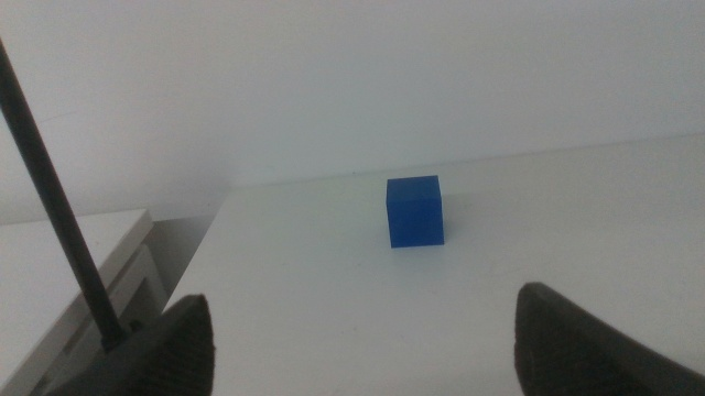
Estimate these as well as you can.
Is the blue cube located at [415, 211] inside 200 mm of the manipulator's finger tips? No
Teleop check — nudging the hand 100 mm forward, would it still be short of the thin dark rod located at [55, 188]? Yes
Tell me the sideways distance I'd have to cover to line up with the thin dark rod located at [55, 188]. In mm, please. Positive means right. -253
